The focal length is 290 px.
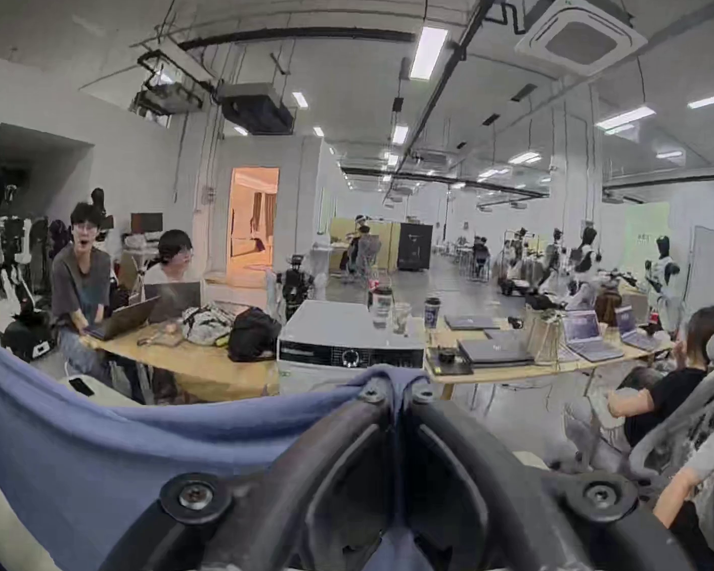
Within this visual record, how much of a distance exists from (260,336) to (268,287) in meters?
1.432

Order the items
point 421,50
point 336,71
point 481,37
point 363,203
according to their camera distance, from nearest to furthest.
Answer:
point 421,50 → point 481,37 → point 336,71 → point 363,203

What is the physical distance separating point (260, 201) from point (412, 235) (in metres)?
4.019

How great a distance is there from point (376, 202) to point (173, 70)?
6.124 meters

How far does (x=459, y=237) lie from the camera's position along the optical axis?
24.738 ft

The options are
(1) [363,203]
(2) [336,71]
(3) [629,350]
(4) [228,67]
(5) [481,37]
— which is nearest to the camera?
(3) [629,350]

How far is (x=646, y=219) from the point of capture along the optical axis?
278.7cm

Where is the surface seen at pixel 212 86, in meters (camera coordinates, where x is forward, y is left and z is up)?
(4.146, 2.901, 3.607)

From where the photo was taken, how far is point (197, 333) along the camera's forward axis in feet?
3.785

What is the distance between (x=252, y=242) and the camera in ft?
20.106

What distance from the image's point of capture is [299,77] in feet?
19.613

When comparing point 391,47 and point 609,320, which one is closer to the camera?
point 609,320

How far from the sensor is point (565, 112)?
14.194ft

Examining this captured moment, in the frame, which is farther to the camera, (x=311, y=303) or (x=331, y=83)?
(x=331, y=83)

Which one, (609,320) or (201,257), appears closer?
(609,320)

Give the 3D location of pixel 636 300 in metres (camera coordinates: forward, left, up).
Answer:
(2.207, -3.147, -0.287)

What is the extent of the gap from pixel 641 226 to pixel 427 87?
19.828 feet

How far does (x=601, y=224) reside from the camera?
4.586 m

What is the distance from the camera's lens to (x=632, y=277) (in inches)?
96.08

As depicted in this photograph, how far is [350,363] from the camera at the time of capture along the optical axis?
1.097 meters

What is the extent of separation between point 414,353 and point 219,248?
5828 millimetres

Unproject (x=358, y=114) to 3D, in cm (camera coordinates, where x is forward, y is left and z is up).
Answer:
(729.6, 6.5, 489.4)

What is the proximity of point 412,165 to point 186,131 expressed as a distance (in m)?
6.046
